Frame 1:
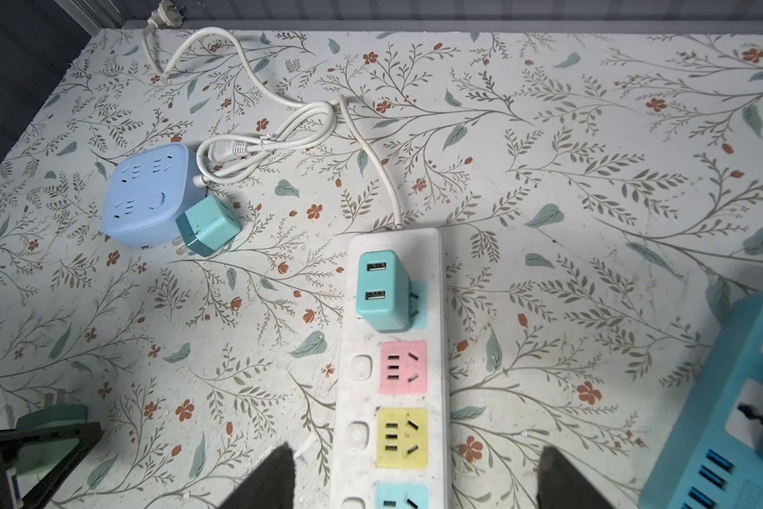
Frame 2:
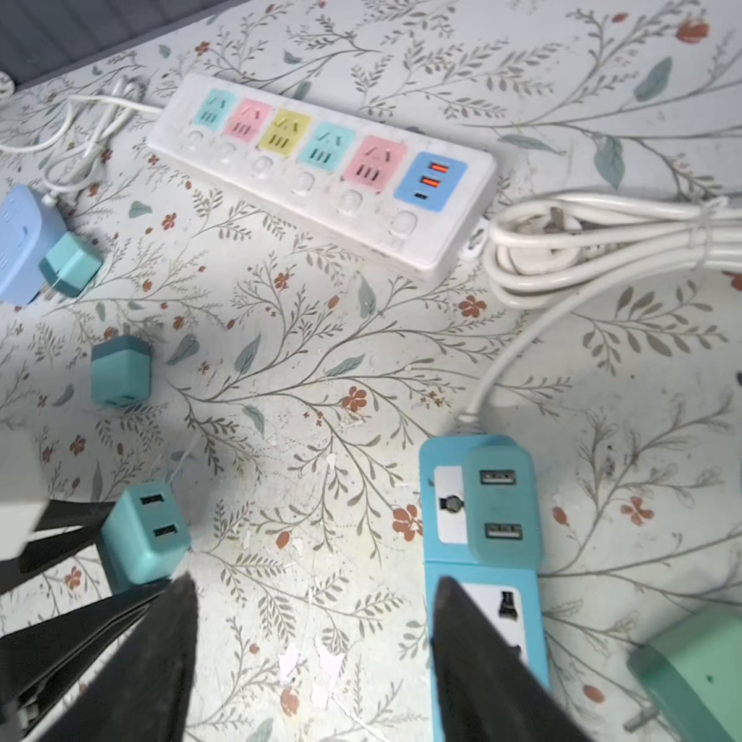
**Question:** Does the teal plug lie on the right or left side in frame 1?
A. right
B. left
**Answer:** B. left

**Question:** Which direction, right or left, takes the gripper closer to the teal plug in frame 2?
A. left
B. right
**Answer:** A. left

